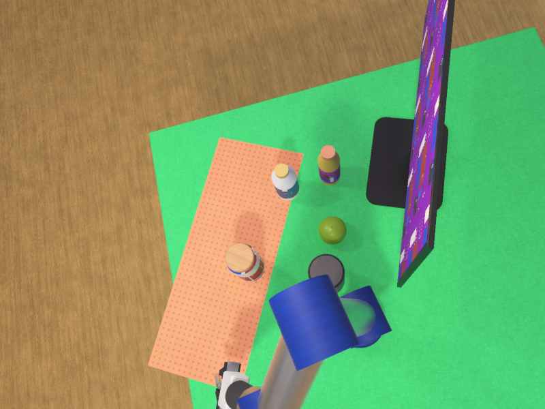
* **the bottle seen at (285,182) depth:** 1.07 m
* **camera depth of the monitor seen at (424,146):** 0.78 m
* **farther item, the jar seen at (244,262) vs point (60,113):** Point (60,113)
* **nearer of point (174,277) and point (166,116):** Point (174,277)
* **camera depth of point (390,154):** 1.16 m
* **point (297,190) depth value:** 1.14 m
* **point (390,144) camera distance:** 1.16 m
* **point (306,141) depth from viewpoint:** 1.21 m
